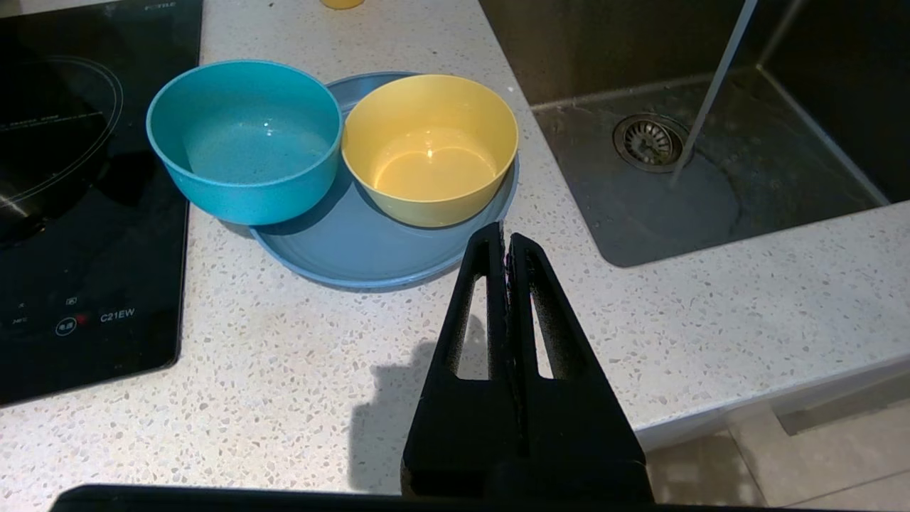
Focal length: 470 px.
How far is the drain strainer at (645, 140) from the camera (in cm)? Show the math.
Physical span: about 9.5 cm
Endpoints: (614, 132), (681, 151)
Span in the image = sqrt((681 - 614)^2 + (151 - 132)^2) = 70 px
Distance from the camera = focal length * physical span / span in the image = 470 * 9.5 / 70 = 63.8 cm
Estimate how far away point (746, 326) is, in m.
0.295
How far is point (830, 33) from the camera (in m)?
0.621
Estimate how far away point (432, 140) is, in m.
0.364
